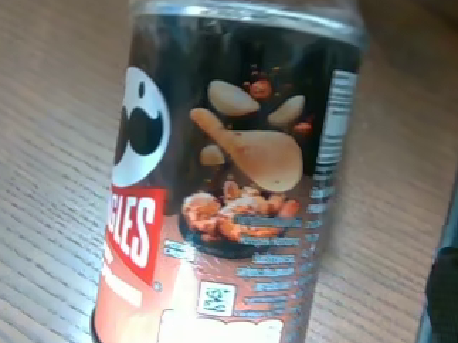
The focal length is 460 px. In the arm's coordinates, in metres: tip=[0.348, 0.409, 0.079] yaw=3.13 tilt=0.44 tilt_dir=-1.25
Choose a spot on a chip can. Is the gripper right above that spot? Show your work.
Chip can: pixel (227, 189)
Where the gripper would land: (212, 256)
Offset right in the image ≈ 0.004 m
Offset up in the image ≈ 0.017 m
Image right, in the arm's axes = (cos(yaw), sin(yaw)) = (cos(3.13), sin(3.13)) = (-1.000, 0.012)
Image up, in the arm's axes = (-sin(yaw), cos(yaw)) = (-0.012, -1.000)
Move = offset right × image right + offset up × image up = 0.004 × (-1.000, 0.012) + 0.017 × (-0.012, -1.000) = (-0.004, -0.017) m
New position = tip + move = (0.348, 0.409) + (-0.004, -0.017) = (0.344, 0.392) m
Length of the move = √((-0.004)² + (-0.017)²) = 0.017 m
Lined up (within 0.02 m)? 0.017 < 0.02, so yes
